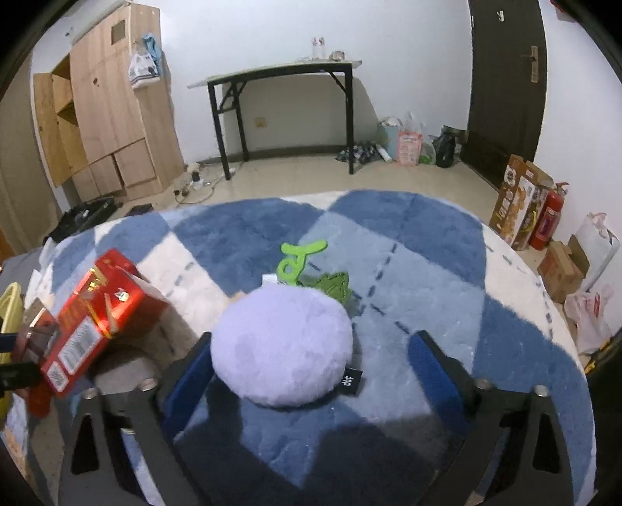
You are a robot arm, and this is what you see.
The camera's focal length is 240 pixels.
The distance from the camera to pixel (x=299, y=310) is 99 millimetres.
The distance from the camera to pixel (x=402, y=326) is 119 millimetres.
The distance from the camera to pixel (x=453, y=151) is 1468 millimetres.
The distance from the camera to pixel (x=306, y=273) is 159 millimetres.
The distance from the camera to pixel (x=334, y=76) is 1171 millimetres.
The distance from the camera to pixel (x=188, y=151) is 1655 millimetres.
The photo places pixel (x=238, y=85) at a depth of 1265 millimetres.
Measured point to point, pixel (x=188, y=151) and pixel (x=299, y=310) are 2116 millimetres apart.
